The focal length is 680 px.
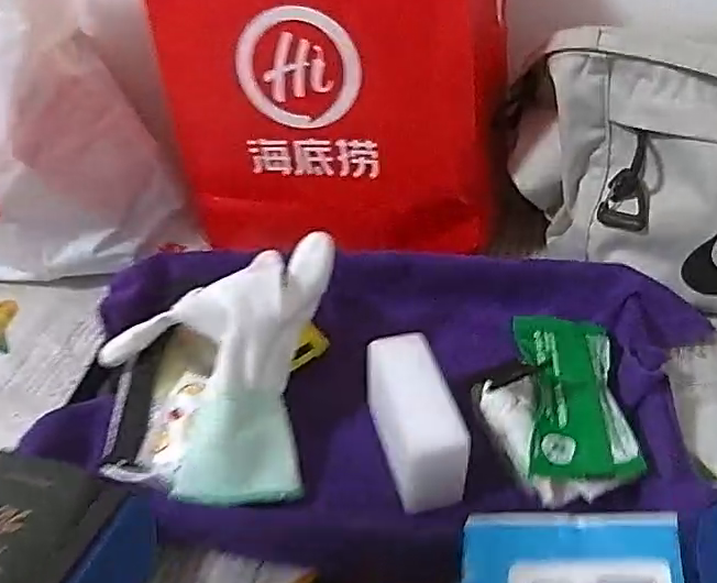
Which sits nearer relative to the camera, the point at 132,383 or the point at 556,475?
the point at 556,475

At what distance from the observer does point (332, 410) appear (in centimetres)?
38.9

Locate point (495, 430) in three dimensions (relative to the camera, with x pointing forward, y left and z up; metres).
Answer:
(0.321, -0.066, -0.068)

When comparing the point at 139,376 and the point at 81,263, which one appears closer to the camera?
the point at 139,376

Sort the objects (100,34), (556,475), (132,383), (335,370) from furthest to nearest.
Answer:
(100,34) > (335,370) > (132,383) > (556,475)

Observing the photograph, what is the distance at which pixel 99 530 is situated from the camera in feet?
0.317

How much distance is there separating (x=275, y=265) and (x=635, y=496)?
0.709 feet

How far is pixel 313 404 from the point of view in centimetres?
39.4

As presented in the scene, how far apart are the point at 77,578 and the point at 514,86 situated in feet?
1.504

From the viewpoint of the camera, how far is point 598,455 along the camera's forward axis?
0.952 ft

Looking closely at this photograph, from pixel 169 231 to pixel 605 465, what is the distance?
1.267 ft

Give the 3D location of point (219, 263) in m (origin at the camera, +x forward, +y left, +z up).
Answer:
(0.469, 0.098, 0.020)

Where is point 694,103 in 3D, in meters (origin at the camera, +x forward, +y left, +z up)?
(0.360, -0.199, 0.114)

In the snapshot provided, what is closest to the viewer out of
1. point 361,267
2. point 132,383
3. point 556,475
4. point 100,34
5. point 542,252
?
point 556,475

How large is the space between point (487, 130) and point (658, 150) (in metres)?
0.115

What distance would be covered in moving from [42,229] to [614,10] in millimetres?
463

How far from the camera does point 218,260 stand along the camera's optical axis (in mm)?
470

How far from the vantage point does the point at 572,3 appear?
0.459m

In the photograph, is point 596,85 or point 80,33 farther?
point 80,33

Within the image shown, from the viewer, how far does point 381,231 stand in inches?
18.69

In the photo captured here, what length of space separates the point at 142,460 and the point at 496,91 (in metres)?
0.328

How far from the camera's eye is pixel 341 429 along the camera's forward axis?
1.236 feet

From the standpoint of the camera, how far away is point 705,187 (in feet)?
1.209
